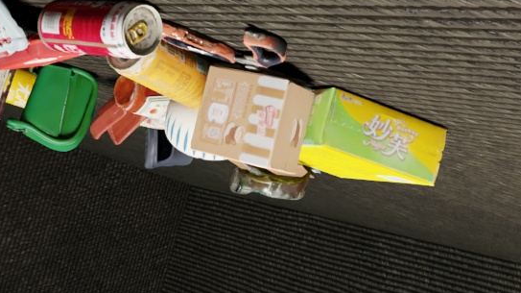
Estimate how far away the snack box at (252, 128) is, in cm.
93.3
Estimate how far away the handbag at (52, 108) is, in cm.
135.7
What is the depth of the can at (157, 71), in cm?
94.6
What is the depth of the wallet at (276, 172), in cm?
128.9
